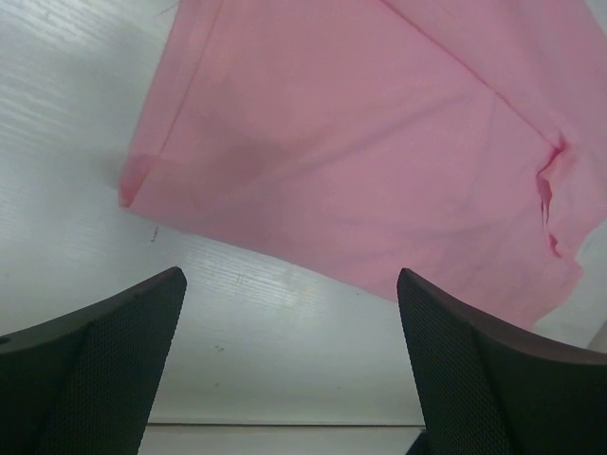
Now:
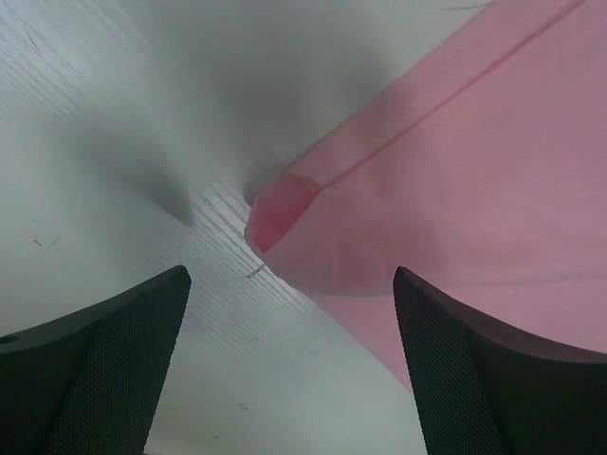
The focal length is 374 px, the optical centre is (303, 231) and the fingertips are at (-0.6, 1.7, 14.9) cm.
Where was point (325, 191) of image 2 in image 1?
[160, 157]
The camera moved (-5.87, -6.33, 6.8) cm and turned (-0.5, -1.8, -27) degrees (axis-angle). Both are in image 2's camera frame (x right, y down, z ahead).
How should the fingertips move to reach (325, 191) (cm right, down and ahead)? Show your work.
Match in image 1: (160, 157)
Lens distortion: small
With the camera's turn undone = (160, 157) rotated by (0.5, 1.8, 27) degrees = (222, 101)
Shift in x = 222 − 325 = -103 px
Pixels from centre = 222 − 303 = -81 px
Depth = (focal length × move right − pixels from centre × move ahead) / shift = (374 × (-5.87) − (-81) × 6.8) / (-103) = (-2195.38 − (-550.8)) / (-103) = -1644.58 / (-103) = 16.0 cm
Right of the camera = (x − centre x) × depth / focal length = (325 − 303) × 16.0 / 374 = 0.9 cm
Down from the camera = (y − centre y) × depth / focal length = (191 − 231) × 16.0 / 374 = -1.7 cm
From the fingertips = (right, down, depth) − fingertips = (0.9, -1.7, 16.0) − (-0.6, 1.7, 14.9) = (1.5, -3.4, 1.1) cm
Between the fingers? no
